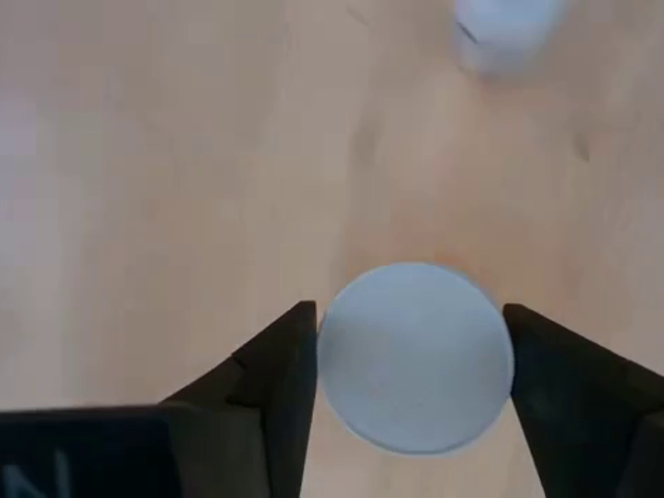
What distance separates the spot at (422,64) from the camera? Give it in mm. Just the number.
179

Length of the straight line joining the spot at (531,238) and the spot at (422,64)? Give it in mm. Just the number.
84

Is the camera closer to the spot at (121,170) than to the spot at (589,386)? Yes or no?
no

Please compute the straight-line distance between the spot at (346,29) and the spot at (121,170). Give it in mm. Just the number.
120

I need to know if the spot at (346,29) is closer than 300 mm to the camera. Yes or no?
yes

